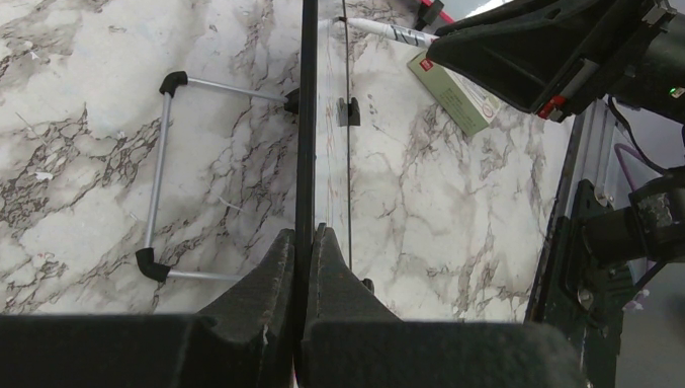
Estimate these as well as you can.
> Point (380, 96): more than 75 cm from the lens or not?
No
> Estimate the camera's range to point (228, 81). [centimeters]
About 35.8 cm
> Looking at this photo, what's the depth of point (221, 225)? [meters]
About 0.313 m
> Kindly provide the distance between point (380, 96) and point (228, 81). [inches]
About 6.6 in
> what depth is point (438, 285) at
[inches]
About 16.2 in
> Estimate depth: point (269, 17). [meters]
About 0.408 m
